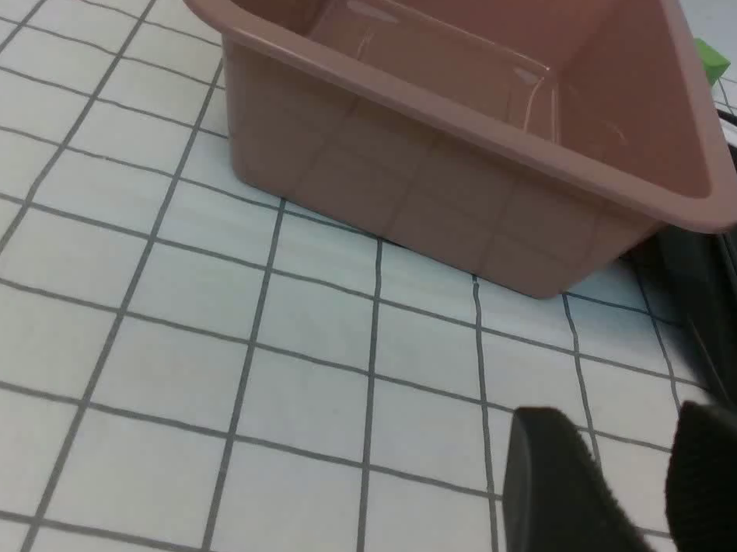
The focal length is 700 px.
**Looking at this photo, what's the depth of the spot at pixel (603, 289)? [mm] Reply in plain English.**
The spot at pixel (603, 289) lies at roughly 356 mm from the camera.

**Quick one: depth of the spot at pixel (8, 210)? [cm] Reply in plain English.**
The spot at pixel (8, 210) lies at roughly 26.2 cm from the camera.

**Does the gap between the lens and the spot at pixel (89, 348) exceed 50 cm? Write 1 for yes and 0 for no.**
0

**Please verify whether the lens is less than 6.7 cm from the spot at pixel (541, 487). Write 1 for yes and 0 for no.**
0

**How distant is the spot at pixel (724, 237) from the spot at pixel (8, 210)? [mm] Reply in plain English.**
The spot at pixel (8, 210) and the spot at pixel (724, 237) sit about 361 mm from each other.

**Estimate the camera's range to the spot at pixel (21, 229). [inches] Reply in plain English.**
From where the picture was taken, the spot at pixel (21, 229) is about 10.2 in away.

